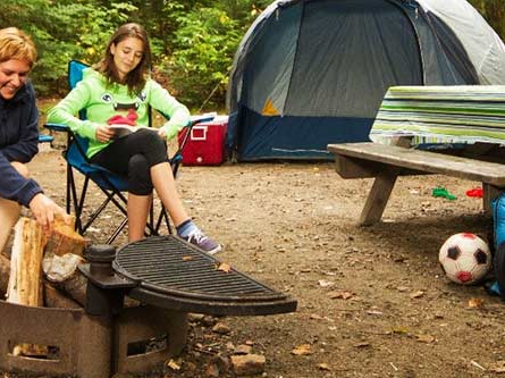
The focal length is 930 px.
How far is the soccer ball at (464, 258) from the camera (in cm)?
343.2
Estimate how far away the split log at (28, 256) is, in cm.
246.5
